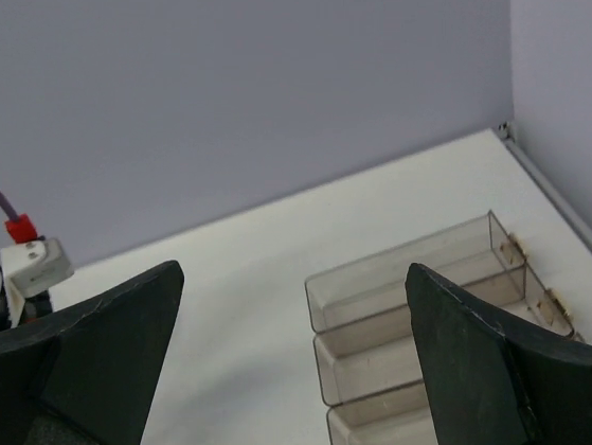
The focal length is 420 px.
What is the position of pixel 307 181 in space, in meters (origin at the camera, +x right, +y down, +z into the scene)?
(0.020, -0.068, 0.699)

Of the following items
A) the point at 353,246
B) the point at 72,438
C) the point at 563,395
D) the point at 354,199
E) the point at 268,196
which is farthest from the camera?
the point at 268,196

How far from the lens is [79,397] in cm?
8.7

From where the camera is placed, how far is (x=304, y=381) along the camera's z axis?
46.7 centimetres

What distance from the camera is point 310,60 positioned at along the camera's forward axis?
0.563m

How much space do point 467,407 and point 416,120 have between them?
59.7 cm

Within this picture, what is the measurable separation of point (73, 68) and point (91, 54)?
0.109 feet

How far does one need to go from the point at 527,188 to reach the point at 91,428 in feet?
1.876

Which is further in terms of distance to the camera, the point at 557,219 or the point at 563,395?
the point at 557,219

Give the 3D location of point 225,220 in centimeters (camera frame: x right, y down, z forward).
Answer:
(-12.2, -0.3, 72.5)

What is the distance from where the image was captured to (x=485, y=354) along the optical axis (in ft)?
0.270

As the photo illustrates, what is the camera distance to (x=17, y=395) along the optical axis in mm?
69

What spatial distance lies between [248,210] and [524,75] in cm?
46.4

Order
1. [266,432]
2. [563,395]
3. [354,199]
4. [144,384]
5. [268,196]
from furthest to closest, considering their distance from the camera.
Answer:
[268,196], [354,199], [266,432], [144,384], [563,395]

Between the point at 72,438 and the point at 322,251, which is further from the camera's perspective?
the point at 322,251

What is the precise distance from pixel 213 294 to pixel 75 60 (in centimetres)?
36.3

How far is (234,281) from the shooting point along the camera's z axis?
61.7 cm

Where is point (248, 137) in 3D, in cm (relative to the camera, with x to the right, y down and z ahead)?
(-7.2, -13.0, 63.5)

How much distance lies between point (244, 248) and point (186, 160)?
16.4cm

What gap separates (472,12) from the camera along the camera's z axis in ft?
1.749

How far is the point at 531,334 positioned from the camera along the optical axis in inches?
3.25

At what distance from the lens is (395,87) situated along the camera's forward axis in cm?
59.6

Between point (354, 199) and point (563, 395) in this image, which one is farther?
point (354, 199)
